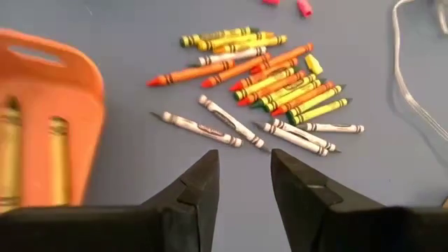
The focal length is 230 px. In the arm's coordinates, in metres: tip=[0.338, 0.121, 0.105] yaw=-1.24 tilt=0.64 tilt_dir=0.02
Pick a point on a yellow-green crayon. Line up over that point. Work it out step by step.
Yellow-green crayon: pixel (310, 115)
Where the gripper would land: (209, 173)
Gap right in the picture ≈ 0.111 m
Gap up in the picture ≈ 0.064 m
Picture right, in the arm's axes = (cos(yaw), sin(yaw)) = (cos(-1.24), sin(-1.24)) = (0.325, -0.946)
Picture up, in the arm's axes = (-sin(yaw), cos(yaw)) = (0.946, 0.325)
Move = gap right × picture right + gap up × picture up = 0.111 × (0.325, -0.946) + 0.064 × (0.946, 0.325) = (0.097, -0.084) m
Goal = tip + move = (0.338, 0.121) + (0.097, -0.084) = (0.435, 0.037) m
Length of the move = √(0.097² + (-0.084)²) = 0.128 m
Lined up before the move (within 0.02 m)? 0.128 ≥ 0.02, so no
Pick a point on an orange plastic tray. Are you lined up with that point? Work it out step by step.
Orange plastic tray: pixel (57, 87)
Where the gripper would land: (209, 173)
Gap right in the picture ≈ -0.134 m
Gap up in the picture ≈ 0.068 m
Picture right, in the arm's axes = (cos(yaw), sin(yaw)) = (cos(-1.24), sin(-1.24)) = (0.325, -0.946)
Picture up, in the arm's axes = (-sin(yaw), cos(yaw)) = (0.946, 0.325)
Move = gap right × picture right + gap up × picture up = -0.134 × (0.325, -0.946) + 0.068 × (0.946, 0.325) = (0.021, 0.149) m
Goal = tip + move = (0.338, 0.121) + (0.021, 0.149) = (0.359, 0.270) m
Length of the move = √(0.021² + 0.149²) = 0.150 m
Lined up (within 0.02 m)? 0.150 ≥ 0.02, so no
